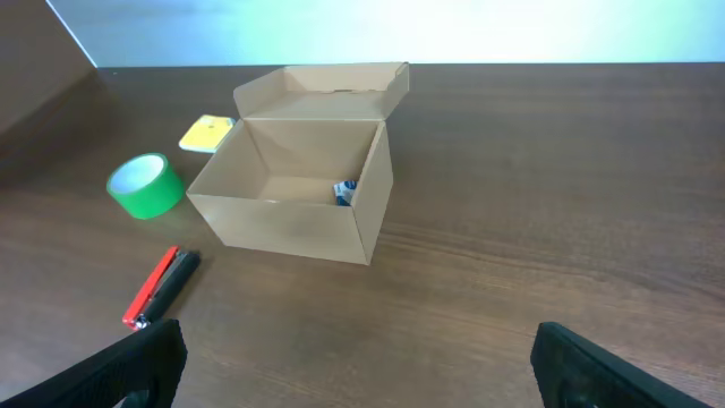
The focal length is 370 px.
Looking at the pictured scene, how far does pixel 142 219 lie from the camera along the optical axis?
536mm

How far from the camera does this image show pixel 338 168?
49.9 cm

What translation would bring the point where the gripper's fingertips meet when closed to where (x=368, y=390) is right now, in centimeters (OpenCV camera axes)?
(0.9, 13.2, 23.0)

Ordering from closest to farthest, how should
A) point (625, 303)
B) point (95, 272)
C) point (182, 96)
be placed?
point (625, 303) < point (95, 272) < point (182, 96)

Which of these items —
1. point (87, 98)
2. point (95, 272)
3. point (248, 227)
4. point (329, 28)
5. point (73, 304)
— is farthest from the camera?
point (87, 98)

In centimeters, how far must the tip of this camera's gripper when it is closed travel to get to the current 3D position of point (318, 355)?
28.6

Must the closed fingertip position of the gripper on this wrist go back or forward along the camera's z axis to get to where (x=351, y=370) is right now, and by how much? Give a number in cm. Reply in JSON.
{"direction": "forward", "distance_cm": 24.5}

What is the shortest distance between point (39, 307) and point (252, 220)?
0.31 m

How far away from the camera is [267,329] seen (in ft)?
1.25

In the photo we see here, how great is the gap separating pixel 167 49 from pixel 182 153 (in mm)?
419

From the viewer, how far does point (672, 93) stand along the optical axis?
515 mm

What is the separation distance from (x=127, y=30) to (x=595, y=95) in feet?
3.32

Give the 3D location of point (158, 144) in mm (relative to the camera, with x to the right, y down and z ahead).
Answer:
(-368, -106, 668)

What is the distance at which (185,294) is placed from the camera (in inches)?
17.00

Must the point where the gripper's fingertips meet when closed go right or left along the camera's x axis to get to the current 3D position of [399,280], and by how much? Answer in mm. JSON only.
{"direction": "right", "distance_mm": 43}

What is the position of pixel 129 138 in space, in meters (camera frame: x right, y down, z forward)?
(-0.440, -0.122, 0.699)

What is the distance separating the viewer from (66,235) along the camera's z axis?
1.776 ft

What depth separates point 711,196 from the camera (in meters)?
0.39

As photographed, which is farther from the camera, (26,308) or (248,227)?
(26,308)

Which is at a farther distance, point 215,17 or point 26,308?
point 215,17

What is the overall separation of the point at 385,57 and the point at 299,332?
55.5cm

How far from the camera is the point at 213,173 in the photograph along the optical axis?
0.43 metres

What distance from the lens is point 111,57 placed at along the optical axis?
0.97 metres

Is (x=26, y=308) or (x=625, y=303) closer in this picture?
(x=625, y=303)

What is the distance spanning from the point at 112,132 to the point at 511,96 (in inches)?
29.63

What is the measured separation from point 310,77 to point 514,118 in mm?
308

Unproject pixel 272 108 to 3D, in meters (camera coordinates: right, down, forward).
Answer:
(-0.120, -0.130, 0.508)
